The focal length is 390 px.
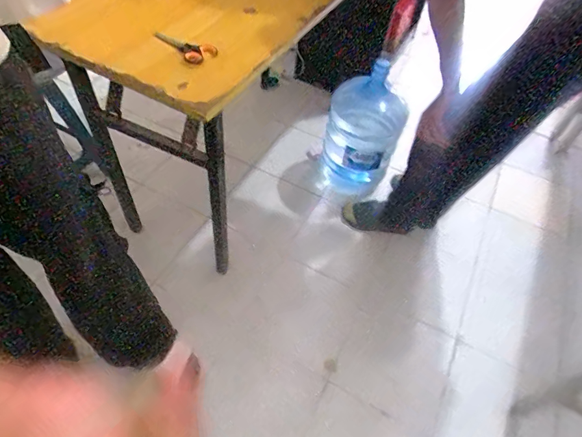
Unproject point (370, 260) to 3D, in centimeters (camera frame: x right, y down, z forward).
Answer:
(26.9, 14.1, 131.7)

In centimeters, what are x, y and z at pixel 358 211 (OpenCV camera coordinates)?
(25.6, -2.8, 148.5)

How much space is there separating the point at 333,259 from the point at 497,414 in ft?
2.12

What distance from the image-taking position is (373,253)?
1332 millimetres

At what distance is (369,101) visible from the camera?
1.37 meters

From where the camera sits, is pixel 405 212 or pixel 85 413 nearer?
pixel 85 413

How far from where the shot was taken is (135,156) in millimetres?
1387

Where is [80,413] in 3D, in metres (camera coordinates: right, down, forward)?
(-0.562, 0.520, 1.044)

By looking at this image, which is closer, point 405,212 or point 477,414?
point 477,414

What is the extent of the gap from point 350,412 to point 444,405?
27.2 centimetres

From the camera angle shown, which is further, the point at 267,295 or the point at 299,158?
the point at 299,158

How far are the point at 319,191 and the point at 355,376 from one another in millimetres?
670

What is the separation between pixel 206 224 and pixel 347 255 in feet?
1.65

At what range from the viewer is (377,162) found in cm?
136.9

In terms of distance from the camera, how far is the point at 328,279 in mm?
1295

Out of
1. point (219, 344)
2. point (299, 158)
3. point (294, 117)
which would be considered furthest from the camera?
point (294, 117)

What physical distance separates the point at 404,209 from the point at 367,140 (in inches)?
11.56

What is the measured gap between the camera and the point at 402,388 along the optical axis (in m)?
1.14

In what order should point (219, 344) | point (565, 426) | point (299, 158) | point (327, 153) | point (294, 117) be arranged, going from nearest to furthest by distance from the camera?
point (565, 426) → point (219, 344) → point (327, 153) → point (299, 158) → point (294, 117)

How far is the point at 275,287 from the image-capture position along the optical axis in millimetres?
1344

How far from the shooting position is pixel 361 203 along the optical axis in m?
1.47

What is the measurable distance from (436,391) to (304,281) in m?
0.51

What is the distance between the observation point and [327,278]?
1299 millimetres
